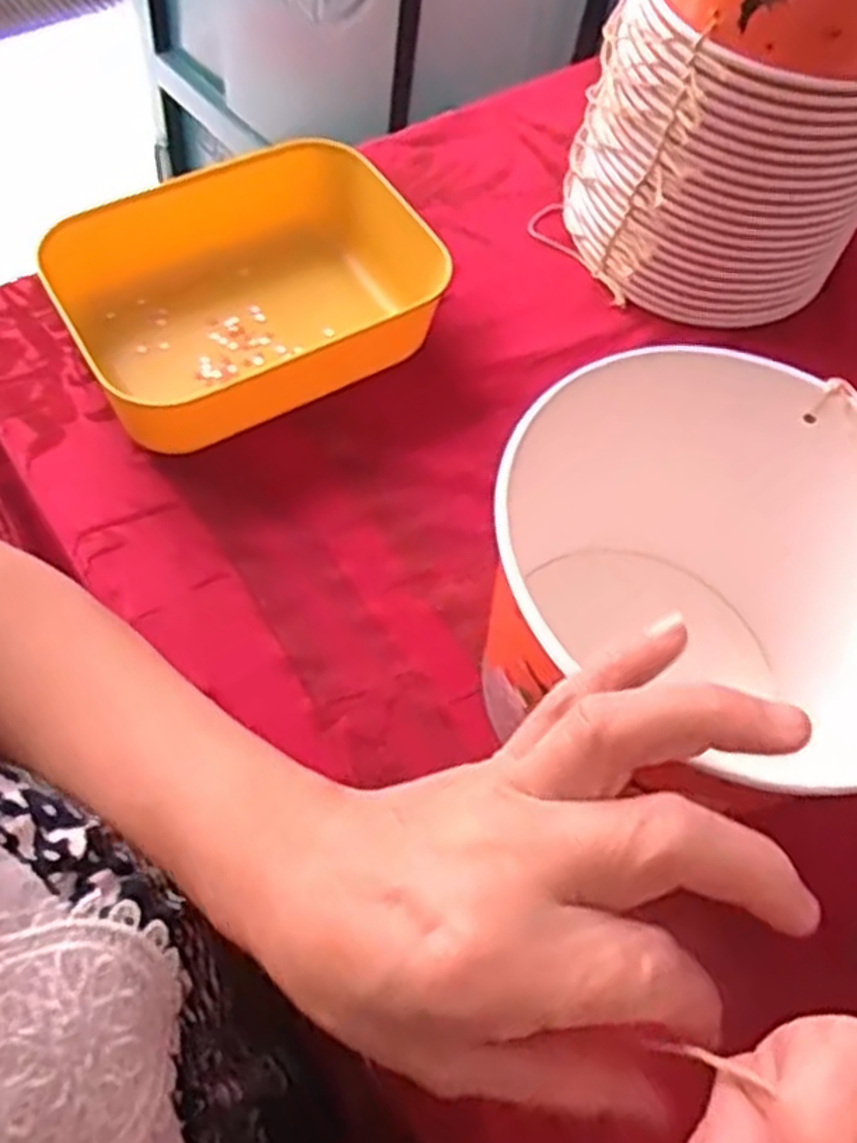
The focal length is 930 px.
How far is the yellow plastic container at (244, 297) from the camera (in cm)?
49.6
